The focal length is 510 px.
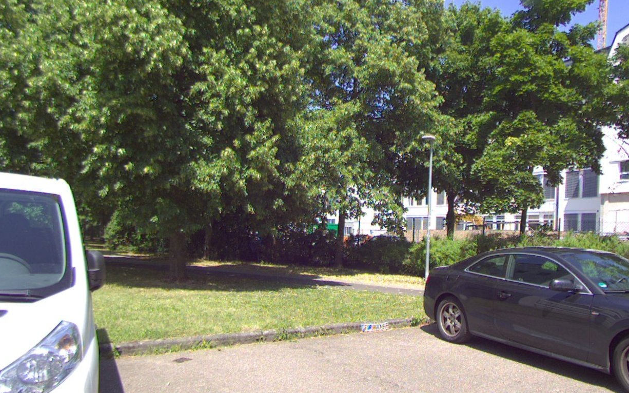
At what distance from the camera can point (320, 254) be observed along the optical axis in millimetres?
22101

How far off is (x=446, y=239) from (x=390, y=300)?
28.4 feet

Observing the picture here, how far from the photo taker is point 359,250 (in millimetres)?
20489

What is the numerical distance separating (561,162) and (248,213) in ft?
30.7

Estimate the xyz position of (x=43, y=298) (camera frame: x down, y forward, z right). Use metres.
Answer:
(0.49, 2.53, -1.35)

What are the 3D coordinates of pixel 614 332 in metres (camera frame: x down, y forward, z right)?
(1.31, 4.92, 3.02)

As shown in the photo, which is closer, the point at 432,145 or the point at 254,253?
the point at 432,145

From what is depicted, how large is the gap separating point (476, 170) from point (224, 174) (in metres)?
8.60

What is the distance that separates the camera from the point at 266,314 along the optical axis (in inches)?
322

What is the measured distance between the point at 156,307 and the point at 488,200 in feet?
36.2

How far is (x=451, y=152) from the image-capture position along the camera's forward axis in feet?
58.9

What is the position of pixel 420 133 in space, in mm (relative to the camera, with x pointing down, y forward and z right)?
(-2017, 16902, 3524)

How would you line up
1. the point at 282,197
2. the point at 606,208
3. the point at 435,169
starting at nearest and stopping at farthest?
the point at 282,197, the point at 435,169, the point at 606,208

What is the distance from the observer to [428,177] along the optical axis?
18975 millimetres

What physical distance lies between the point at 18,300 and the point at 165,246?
1142 centimetres

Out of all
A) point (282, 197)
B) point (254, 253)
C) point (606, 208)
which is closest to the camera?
point (282, 197)

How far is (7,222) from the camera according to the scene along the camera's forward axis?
12.6 ft

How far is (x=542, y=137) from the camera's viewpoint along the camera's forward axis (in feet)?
51.4

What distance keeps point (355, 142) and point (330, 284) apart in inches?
215

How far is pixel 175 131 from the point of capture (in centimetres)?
1190

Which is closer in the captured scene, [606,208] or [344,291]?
[344,291]

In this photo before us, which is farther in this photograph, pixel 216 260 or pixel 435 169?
pixel 216 260

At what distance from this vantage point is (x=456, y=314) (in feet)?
22.8
